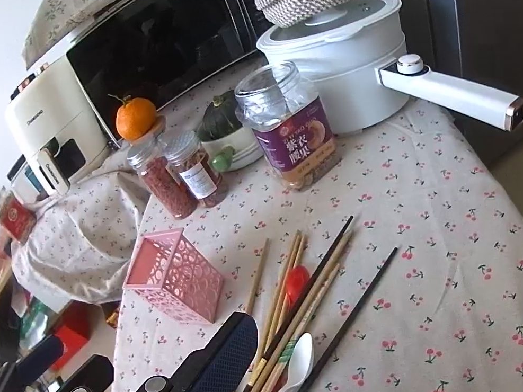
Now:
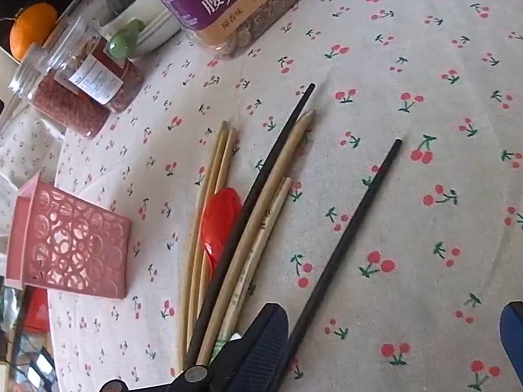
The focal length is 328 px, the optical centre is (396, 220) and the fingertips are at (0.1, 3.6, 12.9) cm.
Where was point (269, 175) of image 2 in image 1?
[328, 261]
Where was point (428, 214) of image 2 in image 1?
[408, 282]
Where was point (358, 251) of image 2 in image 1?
[373, 298]
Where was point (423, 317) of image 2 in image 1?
[404, 328]
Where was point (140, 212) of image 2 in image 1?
[232, 274]
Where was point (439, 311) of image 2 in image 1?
[411, 325]
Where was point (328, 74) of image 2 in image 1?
[360, 211]
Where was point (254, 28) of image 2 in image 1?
[315, 175]
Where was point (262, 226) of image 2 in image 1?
[323, 285]
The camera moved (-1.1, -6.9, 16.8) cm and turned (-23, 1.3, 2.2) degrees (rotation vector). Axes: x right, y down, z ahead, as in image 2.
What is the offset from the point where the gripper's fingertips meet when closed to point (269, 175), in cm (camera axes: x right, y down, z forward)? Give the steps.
In image 1: (328, 261)
Lens distortion: too large to triangulate
Depth by eye ~ 17.9 cm
Right of the camera ~ -7.3 cm
Down from the camera ~ -2.6 cm
From the fingertips = (right, down, depth) - fingertips = (-7.3, -2.6, 17.9) - (0.1, 3.6, 12.9) = (-7.4, -6.2, 5.0) cm
Between the fingers? no
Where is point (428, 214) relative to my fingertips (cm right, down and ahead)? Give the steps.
In image 1: (408, 282)
Lens distortion: small
With the camera's turn undone = (408, 282) rotated by (23, -1.3, -2.2) degrees = (400, 148)
Parallax in y = 148 - 214 = -66 px
Pixels from centre = 148 - 220 = -72 px
Depth = (focal length * move down - pixels from centre * move ahead) / parallax = (328 * (-6.9) - (-72) * 16.8) / (-66) = (-2263.2 - (-1209.6)) / (-66) = -1053.6 / (-66) = 16.0 cm
Right of the camera = (x - centre x) * depth / focal length = (428 - 396) * 16.0 / 328 = 1.6 cm
Down from the camera = (y - centre y) * depth / focal length = (214 - 220) * 16.0 / 328 = -0.3 cm
From the fingertips = (right, down, depth) - fingertips = (1.6, -0.3, 16.0) - (0.1, 3.6, 12.9) = (1.5, -3.9, 3.1) cm
Between the fingers? no
